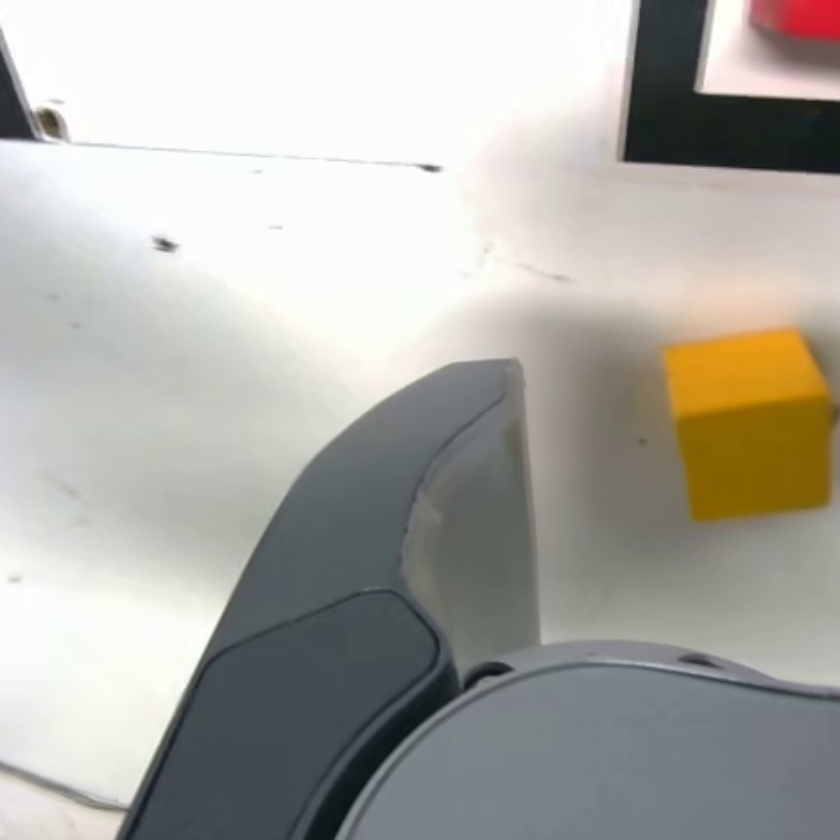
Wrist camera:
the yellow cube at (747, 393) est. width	4.0 cm
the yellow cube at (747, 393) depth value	18.8 cm
